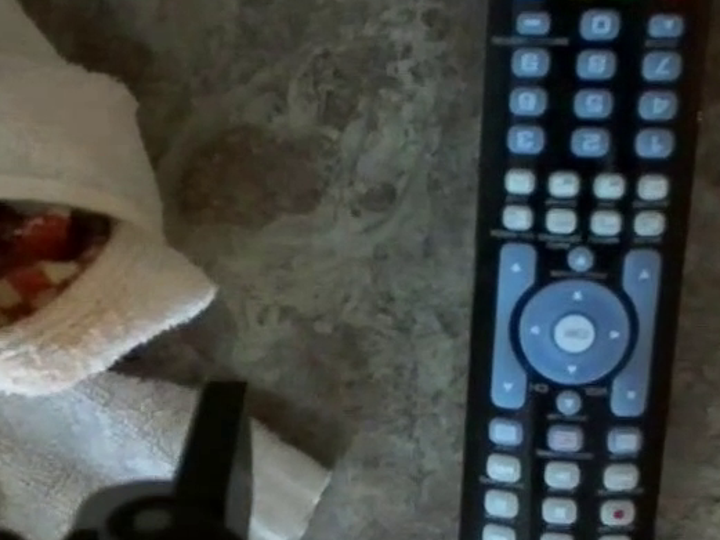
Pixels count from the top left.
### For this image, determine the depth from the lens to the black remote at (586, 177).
211 mm.

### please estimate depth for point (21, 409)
256 mm.

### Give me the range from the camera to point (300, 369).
274 mm.

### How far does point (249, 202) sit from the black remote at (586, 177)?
93 mm.

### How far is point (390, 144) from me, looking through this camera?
256 mm.

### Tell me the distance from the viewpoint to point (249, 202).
264 mm.

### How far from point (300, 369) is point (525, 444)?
71 mm.

